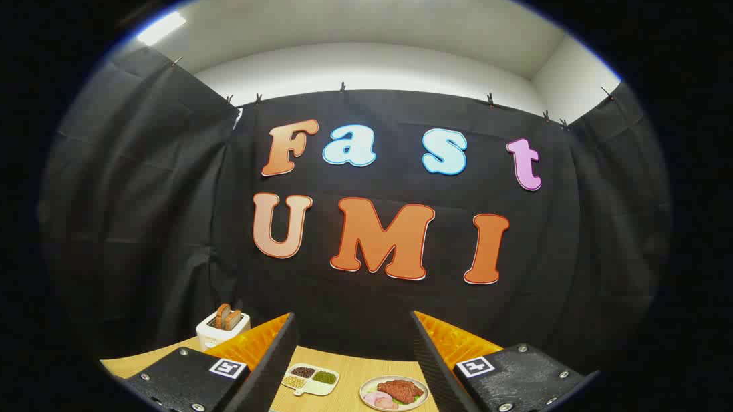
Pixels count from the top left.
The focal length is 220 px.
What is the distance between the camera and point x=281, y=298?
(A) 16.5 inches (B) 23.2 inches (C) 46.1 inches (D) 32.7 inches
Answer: D
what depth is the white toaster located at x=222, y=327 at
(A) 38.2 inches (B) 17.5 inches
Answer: B
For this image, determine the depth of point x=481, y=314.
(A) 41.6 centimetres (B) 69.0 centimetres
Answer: B
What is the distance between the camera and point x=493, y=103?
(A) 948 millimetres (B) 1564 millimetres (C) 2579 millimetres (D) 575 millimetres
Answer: A
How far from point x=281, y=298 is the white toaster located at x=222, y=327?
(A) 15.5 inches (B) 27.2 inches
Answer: A
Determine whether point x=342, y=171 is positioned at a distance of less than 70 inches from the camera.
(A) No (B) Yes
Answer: B
